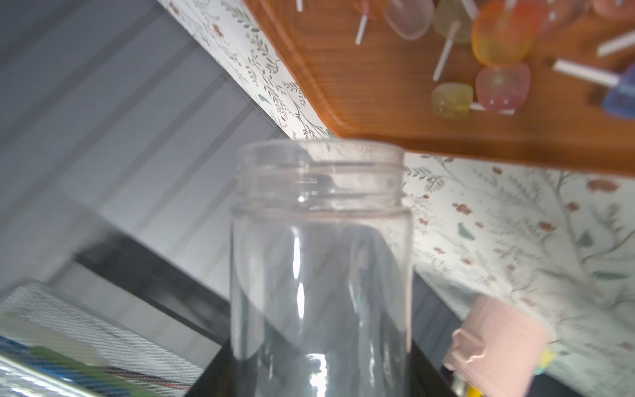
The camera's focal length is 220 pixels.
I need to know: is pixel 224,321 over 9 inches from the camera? Yes.
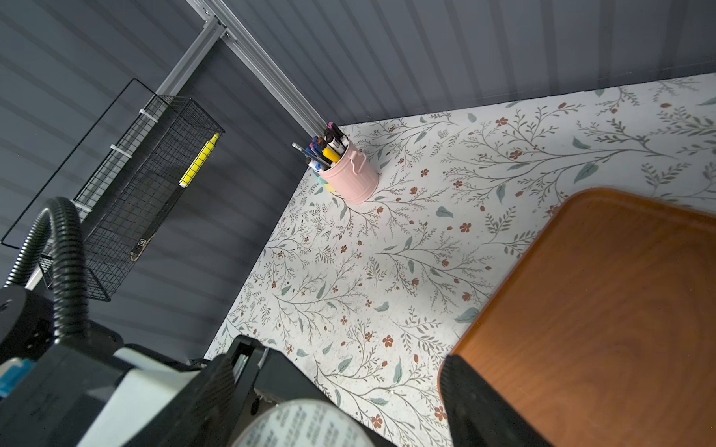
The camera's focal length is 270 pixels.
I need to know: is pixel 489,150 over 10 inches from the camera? Yes.
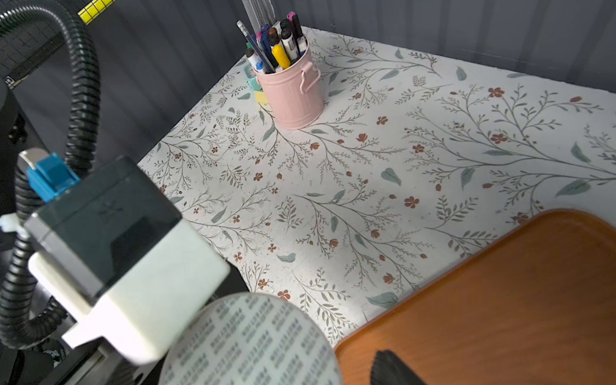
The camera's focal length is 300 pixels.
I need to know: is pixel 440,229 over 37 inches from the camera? No.
